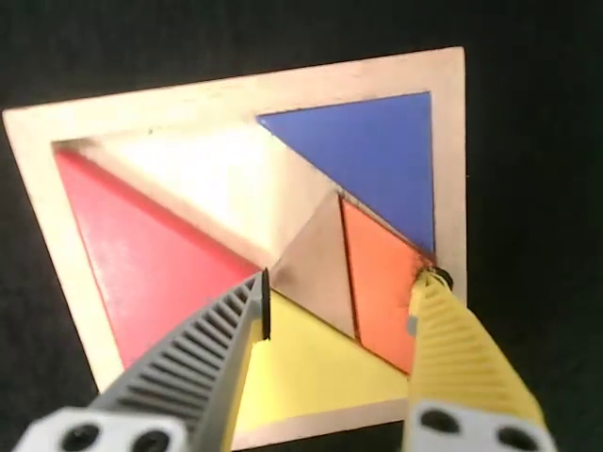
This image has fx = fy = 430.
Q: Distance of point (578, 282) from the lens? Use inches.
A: around 5.5in
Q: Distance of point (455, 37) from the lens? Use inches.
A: around 4.5in
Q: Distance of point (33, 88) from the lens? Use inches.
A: around 4.5in
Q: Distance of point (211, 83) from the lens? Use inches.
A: around 4.5in
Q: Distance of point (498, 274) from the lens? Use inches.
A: around 5.4in
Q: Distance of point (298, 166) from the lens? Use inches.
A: around 4.9in
